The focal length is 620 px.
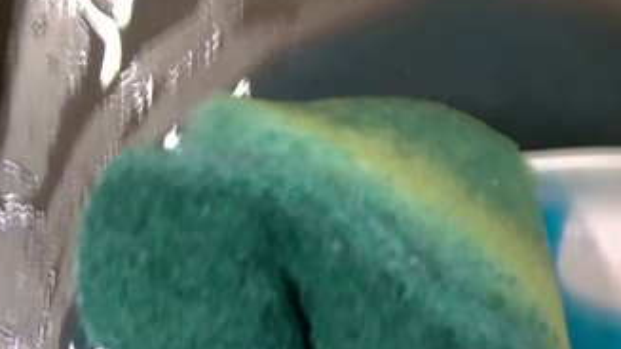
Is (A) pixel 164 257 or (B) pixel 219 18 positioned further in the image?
(B) pixel 219 18

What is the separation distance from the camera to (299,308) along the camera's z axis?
6.4 cm

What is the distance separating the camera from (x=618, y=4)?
0.09 meters

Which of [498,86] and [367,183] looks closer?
[367,183]

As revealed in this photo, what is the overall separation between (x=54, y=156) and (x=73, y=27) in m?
0.02

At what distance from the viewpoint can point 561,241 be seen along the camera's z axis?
8.7 cm

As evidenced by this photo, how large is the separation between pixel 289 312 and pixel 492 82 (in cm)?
5.1

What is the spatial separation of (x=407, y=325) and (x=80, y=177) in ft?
0.21

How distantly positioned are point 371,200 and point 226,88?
1.72 inches

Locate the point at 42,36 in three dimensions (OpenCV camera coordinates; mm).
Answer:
(-43, -22, 99)

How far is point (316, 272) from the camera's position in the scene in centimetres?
6.2

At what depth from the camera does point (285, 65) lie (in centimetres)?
9.6

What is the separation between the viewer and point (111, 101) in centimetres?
10.0

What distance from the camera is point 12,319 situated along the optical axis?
107mm

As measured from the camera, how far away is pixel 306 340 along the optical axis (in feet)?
0.21

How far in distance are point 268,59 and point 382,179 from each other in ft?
0.13

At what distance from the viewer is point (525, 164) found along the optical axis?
87 mm

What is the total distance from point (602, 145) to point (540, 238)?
22mm

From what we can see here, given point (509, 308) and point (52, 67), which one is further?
point (52, 67)

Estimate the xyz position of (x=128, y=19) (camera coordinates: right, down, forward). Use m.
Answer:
(-0.029, -0.025, 0.097)

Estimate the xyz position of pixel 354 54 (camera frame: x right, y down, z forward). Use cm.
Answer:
(0.7, -1.9, 9.5)
